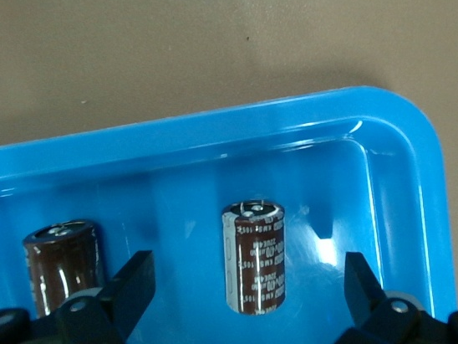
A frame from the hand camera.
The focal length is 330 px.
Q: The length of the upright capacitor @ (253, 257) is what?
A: ~53 millimeters
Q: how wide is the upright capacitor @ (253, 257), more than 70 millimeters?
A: no
